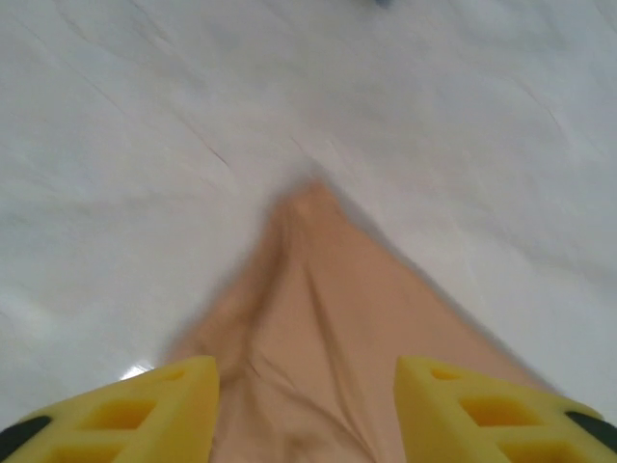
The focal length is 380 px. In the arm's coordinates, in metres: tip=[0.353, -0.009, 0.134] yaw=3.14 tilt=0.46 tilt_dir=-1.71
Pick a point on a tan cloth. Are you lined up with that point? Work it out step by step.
Tan cloth: pixel (318, 318)
Going straight down, the gripper lands at: (290, 296)
Gap right in the image: about 0.016 m
Gap up in the image: about -0.012 m
Image right, in the arm's axes = (cos(yaw), sin(yaw)) = (cos(3.14), sin(3.14)) = (-1.000, 0.002)
Image up, in the arm's axes = (-sin(yaw), cos(yaw)) = (-0.002, -1.000)
Move = gap right * image right + gap up * image up = 0.016 * (-1.000, 0.002) + (-0.012) * (-0.002, -1.000) = (-0.016, 0.012) m
New position = tip + move = (0.353, -0.009) + (-0.016, 0.012) = (0.337, 0.003) m
Distance to move = sqrt((-0.016)^2 + 0.012^2) = 0.02000 m
Lined up (within 0.02 m)? 0.02000 >= 0.02, so no
